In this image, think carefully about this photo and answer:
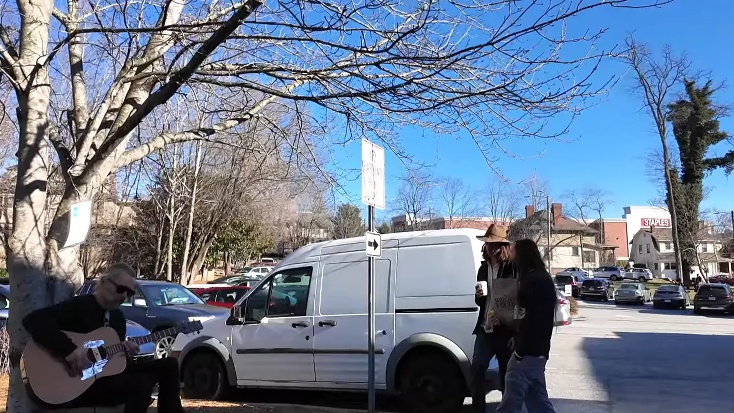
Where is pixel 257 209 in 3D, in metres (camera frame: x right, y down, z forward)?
(-5.63, 0.18, 32.45)

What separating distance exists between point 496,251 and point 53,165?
7.29 m

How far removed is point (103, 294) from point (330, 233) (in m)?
39.8

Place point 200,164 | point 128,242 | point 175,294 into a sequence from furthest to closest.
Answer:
1. point 128,242
2. point 200,164
3. point 175,294

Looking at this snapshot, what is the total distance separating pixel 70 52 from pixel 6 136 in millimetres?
16836

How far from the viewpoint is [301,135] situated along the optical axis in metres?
7.22

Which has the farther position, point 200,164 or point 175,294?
point 200,164

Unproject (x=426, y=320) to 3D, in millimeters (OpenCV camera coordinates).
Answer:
(674, 1294, 7214)

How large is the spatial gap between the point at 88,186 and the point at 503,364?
394cm

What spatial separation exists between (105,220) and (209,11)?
1075 inches

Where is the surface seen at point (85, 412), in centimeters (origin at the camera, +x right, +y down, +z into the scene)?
(-192, 140, 431)

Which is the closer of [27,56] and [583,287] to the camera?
[27,56]

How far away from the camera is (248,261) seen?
4098 centimetres

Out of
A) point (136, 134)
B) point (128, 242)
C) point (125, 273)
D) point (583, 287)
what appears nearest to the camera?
point (125, 273)

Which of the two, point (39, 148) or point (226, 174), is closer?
point (39, 148)

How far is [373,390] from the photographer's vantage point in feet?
21.9

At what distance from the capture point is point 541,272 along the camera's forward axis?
5189mm

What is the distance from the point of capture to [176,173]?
76.9ft

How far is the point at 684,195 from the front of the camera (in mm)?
46840

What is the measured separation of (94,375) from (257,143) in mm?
3918

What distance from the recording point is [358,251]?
7965 mm

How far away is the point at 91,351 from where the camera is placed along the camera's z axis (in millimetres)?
4284

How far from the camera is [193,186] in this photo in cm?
2612
